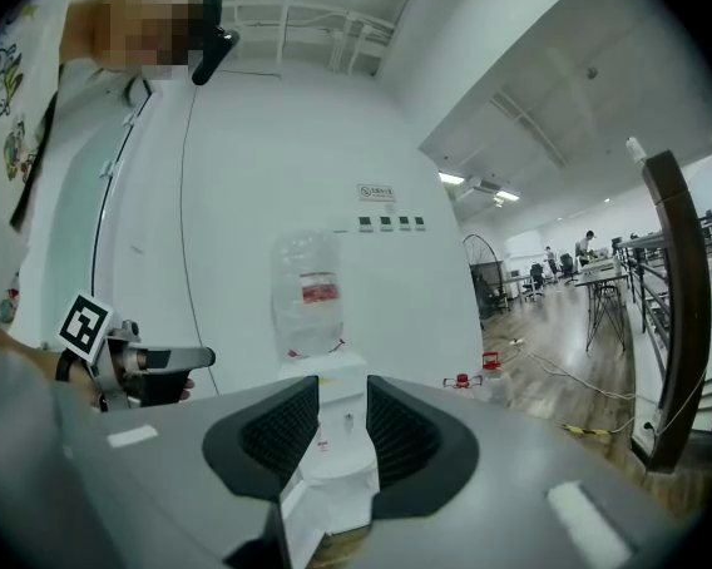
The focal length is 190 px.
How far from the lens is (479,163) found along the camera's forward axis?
2920 millimetres

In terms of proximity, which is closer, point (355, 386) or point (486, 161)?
point (355, 386)

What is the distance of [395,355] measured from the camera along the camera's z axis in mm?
962

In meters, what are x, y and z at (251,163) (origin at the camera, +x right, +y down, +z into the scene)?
(-0.560, -0.662, 0.837)

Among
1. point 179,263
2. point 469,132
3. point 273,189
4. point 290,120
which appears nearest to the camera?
point 179,263

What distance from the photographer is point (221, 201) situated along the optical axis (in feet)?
2.48

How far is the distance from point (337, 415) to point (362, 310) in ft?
1.64

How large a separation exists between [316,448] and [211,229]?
39.59 inches

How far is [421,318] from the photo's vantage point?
1058 millimetres

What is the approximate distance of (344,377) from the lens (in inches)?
22.26

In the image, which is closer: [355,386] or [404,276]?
[355,386]

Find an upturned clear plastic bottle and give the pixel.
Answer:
(302, 295)

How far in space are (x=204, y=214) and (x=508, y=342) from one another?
3.58m

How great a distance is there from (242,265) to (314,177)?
616 mm

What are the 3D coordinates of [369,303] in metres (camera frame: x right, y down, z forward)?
(0.067, 0.099, 0.957)

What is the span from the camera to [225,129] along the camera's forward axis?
2.626ft

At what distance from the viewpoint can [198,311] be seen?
658 millimetres

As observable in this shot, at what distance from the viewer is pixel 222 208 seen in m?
0.76

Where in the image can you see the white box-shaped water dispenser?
(325,371)
